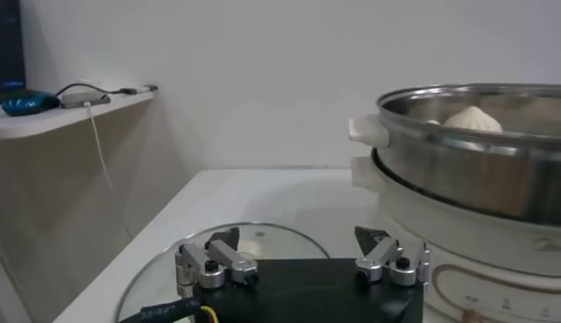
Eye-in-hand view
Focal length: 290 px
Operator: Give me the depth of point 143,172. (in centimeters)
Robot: 80.9 cm
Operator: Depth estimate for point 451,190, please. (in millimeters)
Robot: 263 mm
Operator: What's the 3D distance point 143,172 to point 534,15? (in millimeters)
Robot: 956 mm
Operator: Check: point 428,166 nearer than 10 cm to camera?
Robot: no
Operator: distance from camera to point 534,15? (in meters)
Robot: 0.536 m
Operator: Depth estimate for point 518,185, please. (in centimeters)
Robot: 22.9 cm
